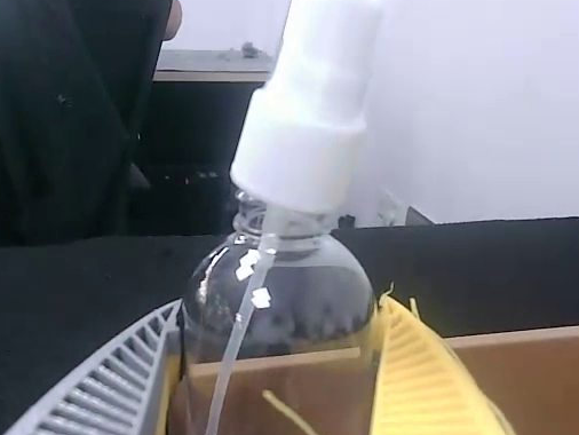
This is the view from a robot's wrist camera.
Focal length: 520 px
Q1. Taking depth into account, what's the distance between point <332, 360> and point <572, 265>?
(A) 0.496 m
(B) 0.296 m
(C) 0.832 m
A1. B

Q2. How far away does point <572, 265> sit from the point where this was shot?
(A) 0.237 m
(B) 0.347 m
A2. B

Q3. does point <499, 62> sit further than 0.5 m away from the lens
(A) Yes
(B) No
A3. A

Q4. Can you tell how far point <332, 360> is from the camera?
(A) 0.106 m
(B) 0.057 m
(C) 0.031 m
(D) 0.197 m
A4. A

